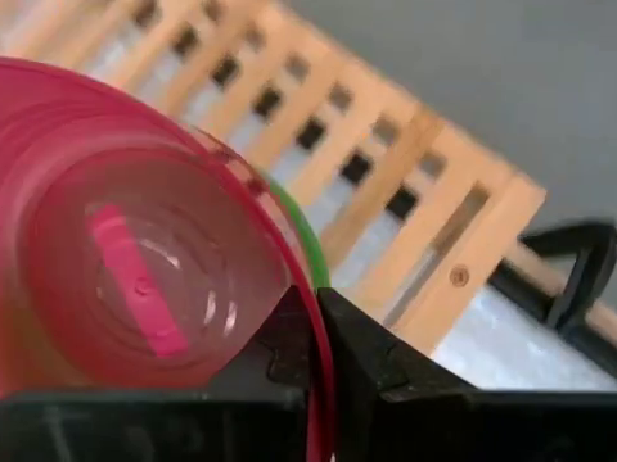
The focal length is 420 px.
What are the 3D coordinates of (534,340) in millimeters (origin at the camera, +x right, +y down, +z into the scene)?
(180, 88, 346)

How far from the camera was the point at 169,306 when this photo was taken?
0.135 metres

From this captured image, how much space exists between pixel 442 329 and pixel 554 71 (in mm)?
1261

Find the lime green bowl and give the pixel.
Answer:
[304,229]

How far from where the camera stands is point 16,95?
0.105 m

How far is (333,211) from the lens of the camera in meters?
0.194

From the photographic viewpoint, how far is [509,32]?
1.193 metres

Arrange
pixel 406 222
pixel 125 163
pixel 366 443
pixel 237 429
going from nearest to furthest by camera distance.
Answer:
1. pixel 237 429
2. pixel 366 443
3. pixel 125 163
4. pixel 406 222

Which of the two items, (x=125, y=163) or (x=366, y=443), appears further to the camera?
(x=125, y=163)

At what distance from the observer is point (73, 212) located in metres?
0.131

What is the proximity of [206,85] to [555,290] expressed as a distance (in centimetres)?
29.9

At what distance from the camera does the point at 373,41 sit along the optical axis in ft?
3.855

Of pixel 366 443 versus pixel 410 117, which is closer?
pixel 366 443

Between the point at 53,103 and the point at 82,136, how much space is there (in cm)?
1.4

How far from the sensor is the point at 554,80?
117.0 centimetres

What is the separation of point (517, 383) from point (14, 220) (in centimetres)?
36.2

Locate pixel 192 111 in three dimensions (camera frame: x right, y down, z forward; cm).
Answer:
(-5.7, -5.9, 20.0)

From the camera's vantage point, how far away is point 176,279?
0.439 feet
